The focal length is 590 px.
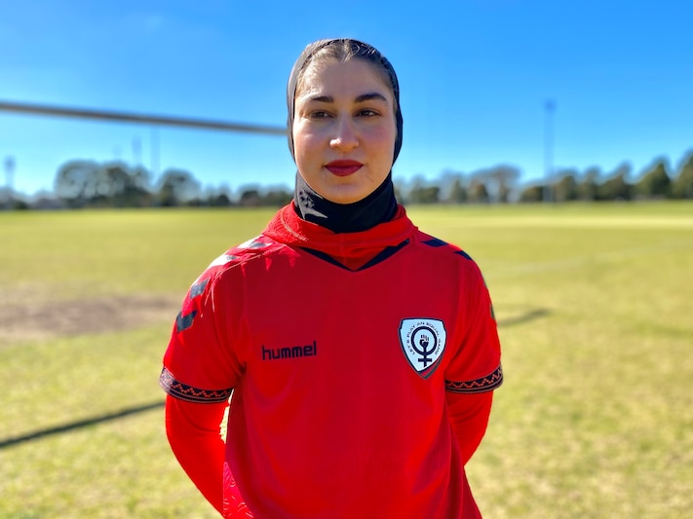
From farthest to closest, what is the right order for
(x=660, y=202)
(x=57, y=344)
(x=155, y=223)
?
(x=660, y=202)
(x=155, y=223)
(x=57, y=344)

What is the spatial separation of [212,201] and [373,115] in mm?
51188

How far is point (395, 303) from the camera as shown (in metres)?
1.18

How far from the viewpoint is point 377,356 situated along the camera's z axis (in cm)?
117

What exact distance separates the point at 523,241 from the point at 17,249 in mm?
15549

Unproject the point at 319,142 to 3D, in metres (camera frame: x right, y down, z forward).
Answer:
(-0.05, -0.22, 1.12)

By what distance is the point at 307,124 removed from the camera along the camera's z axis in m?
1.14

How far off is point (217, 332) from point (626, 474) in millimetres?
2696

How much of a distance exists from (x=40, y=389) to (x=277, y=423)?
4.03 metres

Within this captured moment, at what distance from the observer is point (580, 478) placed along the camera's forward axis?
119 inches

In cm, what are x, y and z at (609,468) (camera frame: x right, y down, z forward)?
(139, 111, 312)

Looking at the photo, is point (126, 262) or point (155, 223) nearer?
point (126, 262)

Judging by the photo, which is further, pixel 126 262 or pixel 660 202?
pixel 660 202

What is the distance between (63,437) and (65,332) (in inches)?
126

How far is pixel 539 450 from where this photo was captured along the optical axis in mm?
3368

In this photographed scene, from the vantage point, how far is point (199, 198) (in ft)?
156

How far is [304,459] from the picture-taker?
1183mm

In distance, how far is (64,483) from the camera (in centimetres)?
300

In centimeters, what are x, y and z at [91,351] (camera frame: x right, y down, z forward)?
(-242, 87, 568)

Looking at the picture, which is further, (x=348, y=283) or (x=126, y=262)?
(x=126, y=262)

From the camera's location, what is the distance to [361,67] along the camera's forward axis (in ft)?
3.74

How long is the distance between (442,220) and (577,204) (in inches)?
1773

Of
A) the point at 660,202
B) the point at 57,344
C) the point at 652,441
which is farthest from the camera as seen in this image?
the point at 660,202
